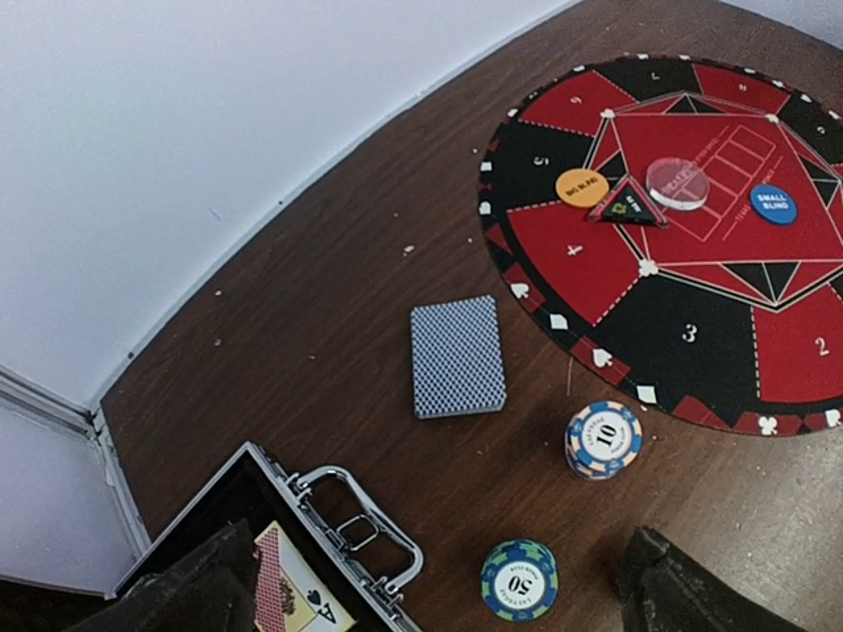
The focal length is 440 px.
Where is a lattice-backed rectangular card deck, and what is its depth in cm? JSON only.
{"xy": [457, 362], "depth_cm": 31.1}
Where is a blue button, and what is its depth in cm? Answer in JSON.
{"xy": [773, 204], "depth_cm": 31.3}
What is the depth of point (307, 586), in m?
0.247
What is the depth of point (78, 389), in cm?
42.4
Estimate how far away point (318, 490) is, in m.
0.304
